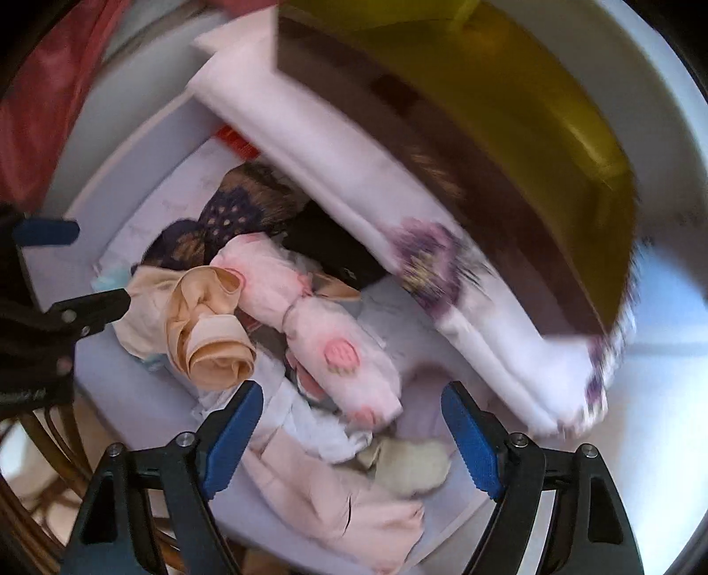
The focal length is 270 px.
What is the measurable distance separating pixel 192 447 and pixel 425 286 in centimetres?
16.1

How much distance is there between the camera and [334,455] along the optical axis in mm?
204

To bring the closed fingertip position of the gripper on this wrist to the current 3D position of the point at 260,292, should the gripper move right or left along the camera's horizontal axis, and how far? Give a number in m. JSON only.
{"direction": "left", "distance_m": 0.065}

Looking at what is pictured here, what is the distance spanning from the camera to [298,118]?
165 millimetres

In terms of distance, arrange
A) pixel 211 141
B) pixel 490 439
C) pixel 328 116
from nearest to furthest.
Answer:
pixel 490 439 → pixel 328 116 → pixel 211 141

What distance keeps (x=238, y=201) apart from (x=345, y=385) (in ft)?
0.544

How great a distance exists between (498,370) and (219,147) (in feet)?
1.162

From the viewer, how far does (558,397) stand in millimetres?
173

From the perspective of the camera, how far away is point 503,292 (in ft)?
0.560

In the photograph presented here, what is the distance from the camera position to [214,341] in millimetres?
157

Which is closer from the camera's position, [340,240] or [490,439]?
[490,439]

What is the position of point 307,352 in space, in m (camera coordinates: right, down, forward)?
(-0.028, 0.034, 0.181)

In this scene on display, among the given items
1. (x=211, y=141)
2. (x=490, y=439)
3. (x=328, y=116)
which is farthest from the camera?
(x=211, y=141)

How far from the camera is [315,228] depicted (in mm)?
216

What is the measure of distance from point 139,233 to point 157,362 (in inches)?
5.80

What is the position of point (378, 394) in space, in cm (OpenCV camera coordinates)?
(2.0, 6.3, 17.7)

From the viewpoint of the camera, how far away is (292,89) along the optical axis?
0.163 meters

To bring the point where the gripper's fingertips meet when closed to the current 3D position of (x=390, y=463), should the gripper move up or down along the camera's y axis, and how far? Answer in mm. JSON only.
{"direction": "down", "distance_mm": 110}

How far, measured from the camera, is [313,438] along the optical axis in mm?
202

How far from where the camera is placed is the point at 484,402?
248 millimetres

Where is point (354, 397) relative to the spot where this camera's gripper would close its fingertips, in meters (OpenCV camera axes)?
(0.002, 0.027, 0.045)

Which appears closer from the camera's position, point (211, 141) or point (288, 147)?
point (288, 147)

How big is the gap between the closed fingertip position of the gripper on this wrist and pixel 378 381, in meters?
0.056

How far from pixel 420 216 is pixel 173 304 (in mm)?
178

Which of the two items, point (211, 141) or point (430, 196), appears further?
point (211, 141)

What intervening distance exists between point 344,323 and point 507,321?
0.117 m

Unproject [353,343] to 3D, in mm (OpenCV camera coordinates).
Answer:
(3, 28, 184)
